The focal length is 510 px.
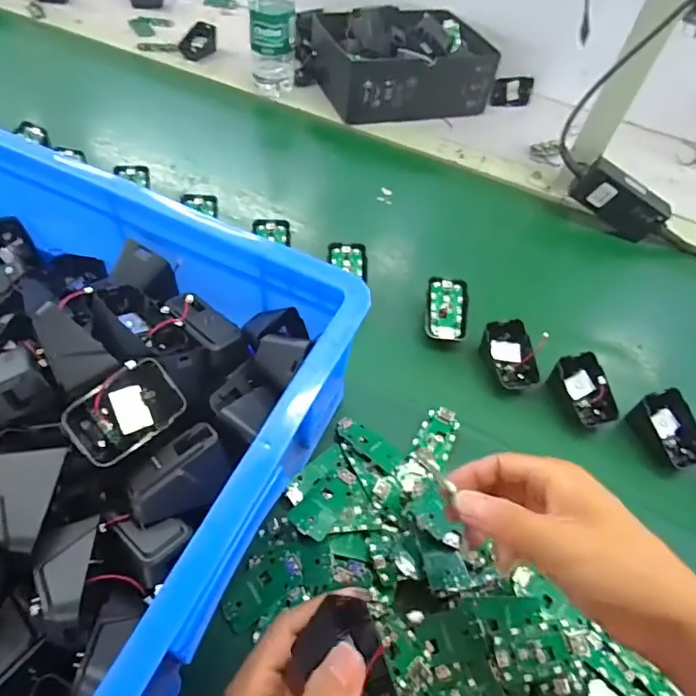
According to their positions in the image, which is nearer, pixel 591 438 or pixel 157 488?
pixel 157 488

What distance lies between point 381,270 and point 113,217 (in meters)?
0.566

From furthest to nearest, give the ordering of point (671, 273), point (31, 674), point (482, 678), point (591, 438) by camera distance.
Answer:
point (671, 273), point (591, 438), point (482, 678), point (31, 674)

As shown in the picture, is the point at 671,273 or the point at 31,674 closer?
the point at 31,674

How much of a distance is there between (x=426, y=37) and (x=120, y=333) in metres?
0.699

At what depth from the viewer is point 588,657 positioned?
0.361 metres

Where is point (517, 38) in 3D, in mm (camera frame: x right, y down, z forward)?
(280, -516, 856)

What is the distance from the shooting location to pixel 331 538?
1.262 feet

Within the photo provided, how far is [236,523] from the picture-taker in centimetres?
27.1

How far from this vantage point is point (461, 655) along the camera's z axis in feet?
1.166

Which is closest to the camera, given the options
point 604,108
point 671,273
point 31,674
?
point 31,674

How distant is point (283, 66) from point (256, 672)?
31.98 inches

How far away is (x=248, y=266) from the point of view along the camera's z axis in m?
0.392

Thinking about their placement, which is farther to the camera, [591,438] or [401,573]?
[591,438]

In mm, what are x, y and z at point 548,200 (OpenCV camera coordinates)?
(273, -202, 707)

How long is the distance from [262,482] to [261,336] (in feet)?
0.422

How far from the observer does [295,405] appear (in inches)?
12.19

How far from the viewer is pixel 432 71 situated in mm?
727

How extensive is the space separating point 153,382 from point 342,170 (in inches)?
25.37

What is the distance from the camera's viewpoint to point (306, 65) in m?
0.829

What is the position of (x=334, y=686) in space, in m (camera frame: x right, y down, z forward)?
(-0.007, 0.161, 0.242)

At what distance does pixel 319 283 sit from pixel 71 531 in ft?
0.729

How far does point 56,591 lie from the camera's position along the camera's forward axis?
0.835ft
